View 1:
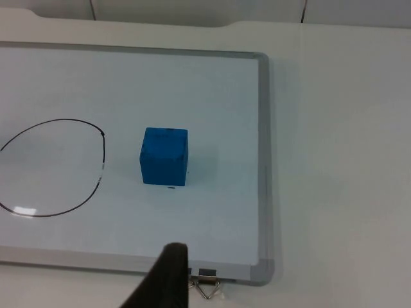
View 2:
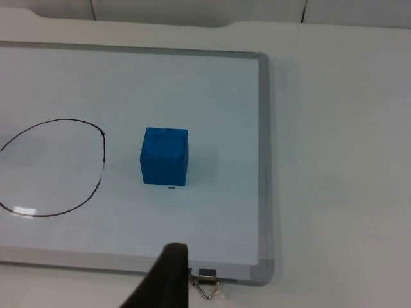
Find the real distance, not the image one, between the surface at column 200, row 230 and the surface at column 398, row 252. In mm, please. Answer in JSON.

{"answer_mm": 209}

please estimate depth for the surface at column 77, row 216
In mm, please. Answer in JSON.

{"answer_mm": 443}

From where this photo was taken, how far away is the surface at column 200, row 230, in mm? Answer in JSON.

{"answer_mm": 428}

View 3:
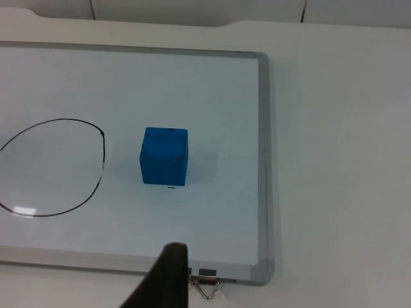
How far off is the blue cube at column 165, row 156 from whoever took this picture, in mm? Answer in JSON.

{"answer_mm": 430}

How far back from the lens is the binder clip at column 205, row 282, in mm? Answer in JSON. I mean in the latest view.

{"answer_mm": 393}

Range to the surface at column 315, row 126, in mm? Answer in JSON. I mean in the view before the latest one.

{"answer_mm": 534}

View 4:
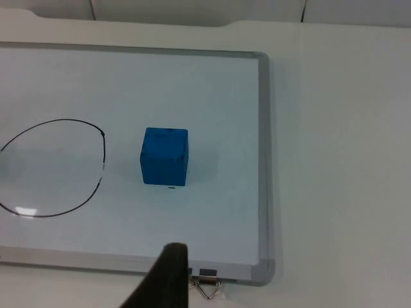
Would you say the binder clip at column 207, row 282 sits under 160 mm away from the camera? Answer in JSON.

{"answer": false}

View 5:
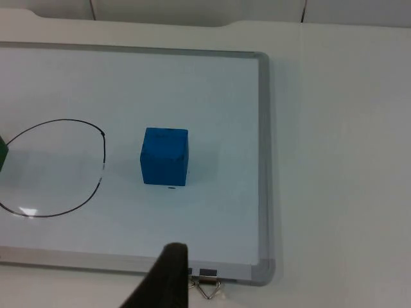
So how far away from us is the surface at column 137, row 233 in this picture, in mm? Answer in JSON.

{"answer_mm": 428}

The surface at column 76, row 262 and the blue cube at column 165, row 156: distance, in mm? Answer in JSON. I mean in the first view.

{"answer_mm": 144}

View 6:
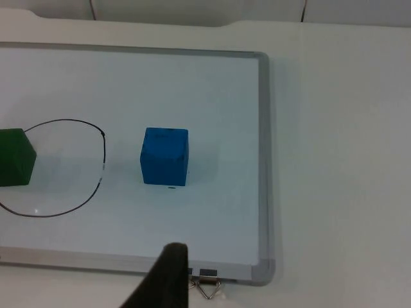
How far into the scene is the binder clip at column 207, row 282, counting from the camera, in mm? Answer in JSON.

{"answer_mm": 393}

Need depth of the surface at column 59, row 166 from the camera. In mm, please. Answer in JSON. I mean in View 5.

{"answer_mm": 490}

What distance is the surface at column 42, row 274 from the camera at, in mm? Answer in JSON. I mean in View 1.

{"answer_mm": 406}

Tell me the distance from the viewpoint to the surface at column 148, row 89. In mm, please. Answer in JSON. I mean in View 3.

{"answer_mm": 579}

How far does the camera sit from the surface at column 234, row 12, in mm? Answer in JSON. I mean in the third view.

{"answer_mm": 726}

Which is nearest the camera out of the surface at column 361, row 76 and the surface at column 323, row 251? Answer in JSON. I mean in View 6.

{"answer": "surface at column 323, row 251"}

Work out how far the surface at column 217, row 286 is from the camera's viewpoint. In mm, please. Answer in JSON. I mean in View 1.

{"answer_mm": 392}

